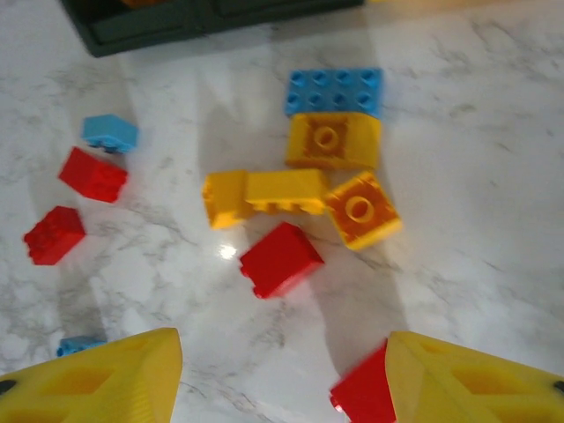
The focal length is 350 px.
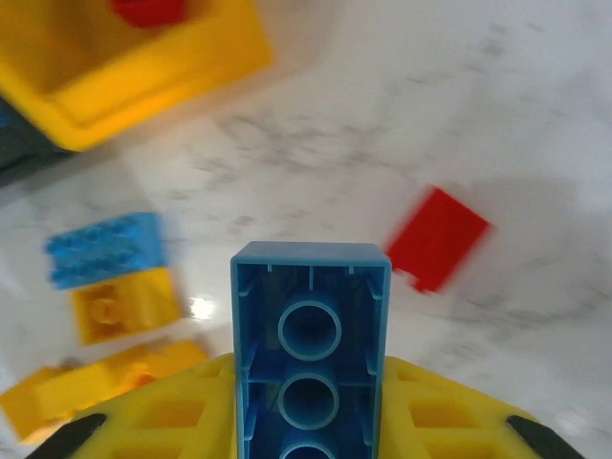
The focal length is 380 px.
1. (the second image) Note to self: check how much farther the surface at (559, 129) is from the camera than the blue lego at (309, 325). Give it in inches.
3.1 inches.
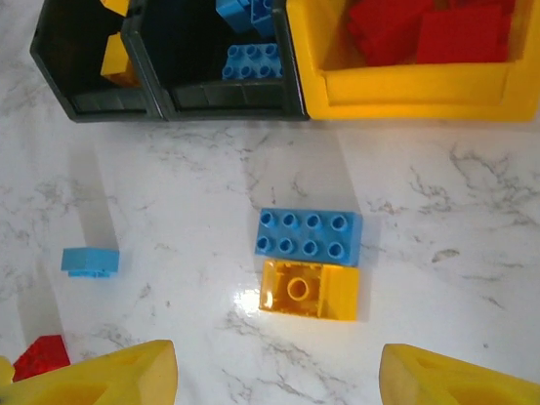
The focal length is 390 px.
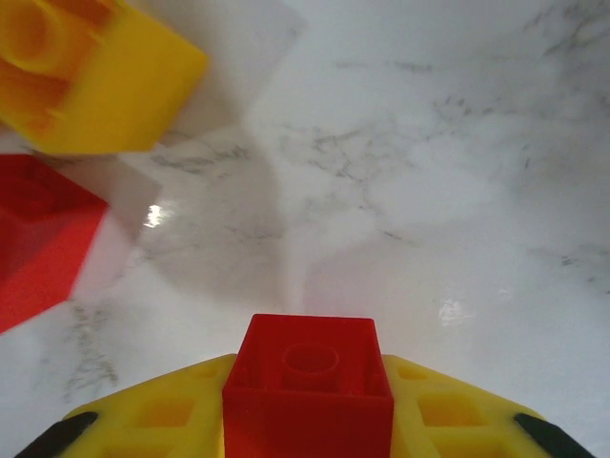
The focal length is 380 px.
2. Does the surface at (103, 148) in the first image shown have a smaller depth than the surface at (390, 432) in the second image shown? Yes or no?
No.
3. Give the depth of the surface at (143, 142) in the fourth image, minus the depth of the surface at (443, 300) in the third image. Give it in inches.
-4.2 inches.
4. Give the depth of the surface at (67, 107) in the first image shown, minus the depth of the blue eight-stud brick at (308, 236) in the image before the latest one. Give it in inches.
4.6 inches.
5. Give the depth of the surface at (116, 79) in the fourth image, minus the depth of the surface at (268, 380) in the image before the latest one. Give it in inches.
-6.7 inches.
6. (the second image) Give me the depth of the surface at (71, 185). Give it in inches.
9.2 inches.
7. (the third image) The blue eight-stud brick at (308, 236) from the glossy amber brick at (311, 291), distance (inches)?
1.3 inches.
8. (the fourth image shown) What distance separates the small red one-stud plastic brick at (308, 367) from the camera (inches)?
3.3 inches.
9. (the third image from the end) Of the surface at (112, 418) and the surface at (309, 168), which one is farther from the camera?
The surface at (309, 168).
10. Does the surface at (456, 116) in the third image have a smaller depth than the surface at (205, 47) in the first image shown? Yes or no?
Yes.
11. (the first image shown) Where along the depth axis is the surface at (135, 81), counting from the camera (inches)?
12.7 inches.
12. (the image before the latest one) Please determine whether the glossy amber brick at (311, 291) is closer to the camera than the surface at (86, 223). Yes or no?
Yes.
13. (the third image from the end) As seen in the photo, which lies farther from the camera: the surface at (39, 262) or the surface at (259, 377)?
The surface at (39, 262).
